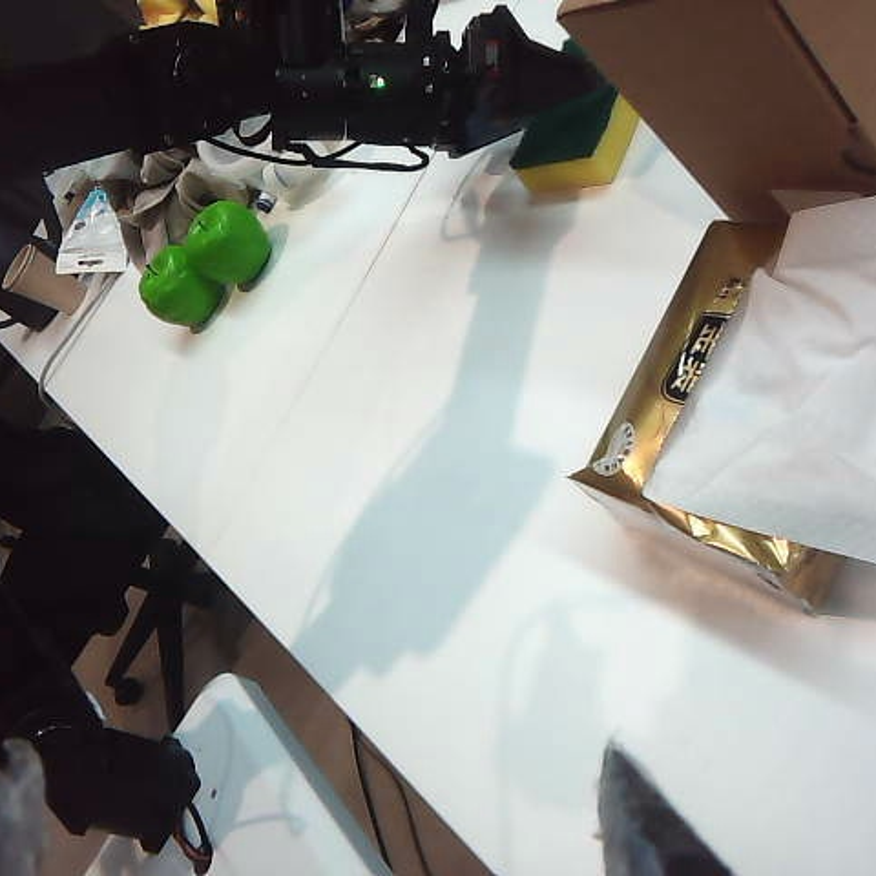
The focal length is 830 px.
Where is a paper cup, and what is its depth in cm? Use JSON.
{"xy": [33, 278], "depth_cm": 126.2}
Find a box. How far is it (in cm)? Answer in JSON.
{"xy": [833, 95], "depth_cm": 26.4}
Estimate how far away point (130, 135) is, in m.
0.449
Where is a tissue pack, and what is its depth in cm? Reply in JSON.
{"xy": [791, 570], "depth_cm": 29.2}
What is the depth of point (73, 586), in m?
1.806
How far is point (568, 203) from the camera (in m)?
0.535
